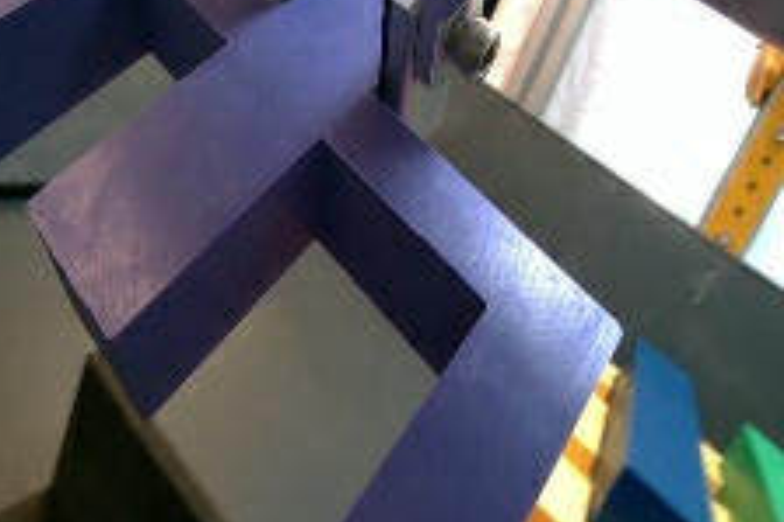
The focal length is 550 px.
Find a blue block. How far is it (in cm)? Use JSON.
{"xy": [652, 499], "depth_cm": 21.5}
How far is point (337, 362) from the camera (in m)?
0.341
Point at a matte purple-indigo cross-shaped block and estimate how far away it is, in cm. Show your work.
Pixel: (180, 222)
Edges: (112, 366), (442, 162)
Apparent size = √((442 − 112)² + (366 − 162)²) = 388 px
True size ≈ 9.7 cm
Depth = focal length × true size / apparent size = 550 × 9.7 / 388 = 13.8 cm
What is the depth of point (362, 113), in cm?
16.4
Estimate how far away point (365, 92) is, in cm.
16.9
